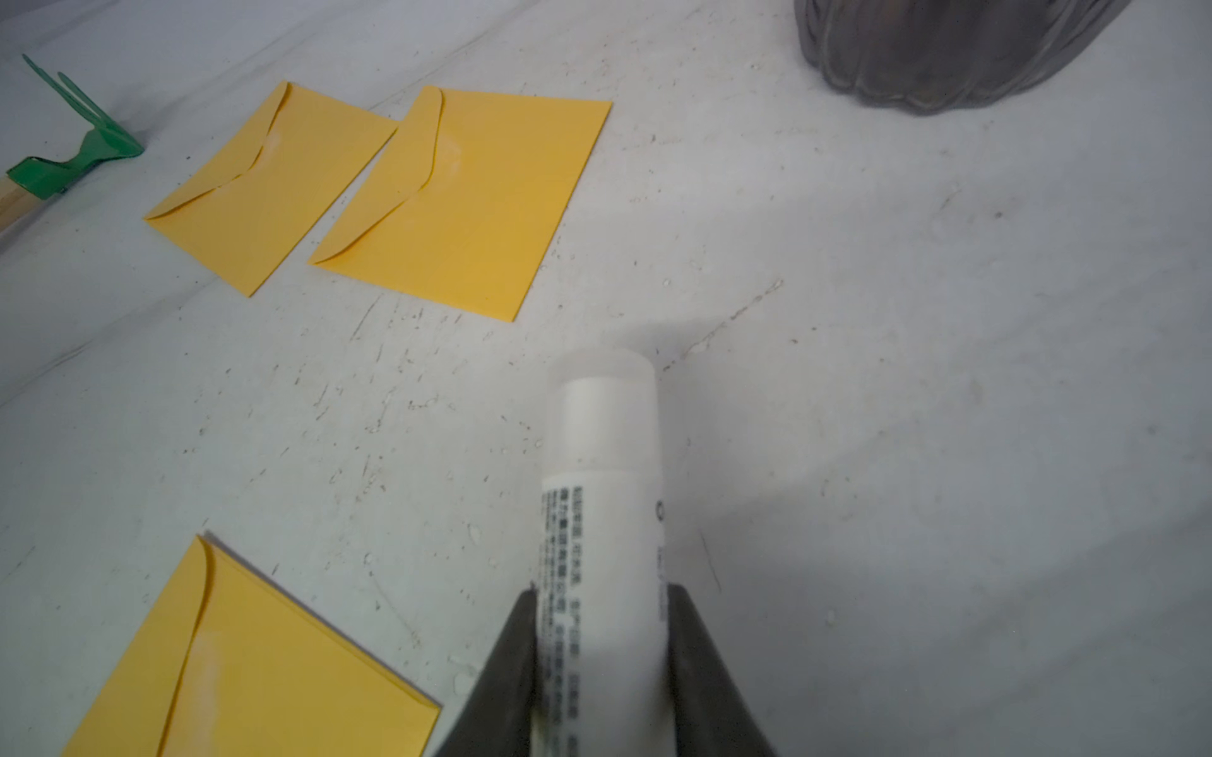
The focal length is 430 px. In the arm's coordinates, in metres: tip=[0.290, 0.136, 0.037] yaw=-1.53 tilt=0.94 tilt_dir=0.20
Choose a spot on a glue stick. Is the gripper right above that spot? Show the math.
Glue stick: at (600, 499)
Going straight down, the gripper lands at: (601, 612)
Error right in the picture ≈ 0.005 m
Error up in the picture ≈ 0.018 m
Picture right, in the arm's axes = (cos(yaw), sin(yaw)) = (cos(-1.53), sin(-1.53)) = (0.041, -0.999)
Picture up, in the arm's axes = (-sin(yaw), cos(yaw)) = (0.999, 0.041)
Move = error right · picture right + error up · picture up = 0.005 · (0.041, -0.999) + 0.018 · (0.999, 0.041) = (0.018, -0.004) m
Target = tip + move = (0.290, 0.136) + (0.018, -0.004) = (0.308, 0.132) m
Length of the move = √(0.018² + (-0.004)²) = 0.018 m
Lined up (within 0.02 m)? 0.018 < 0.02, so yes
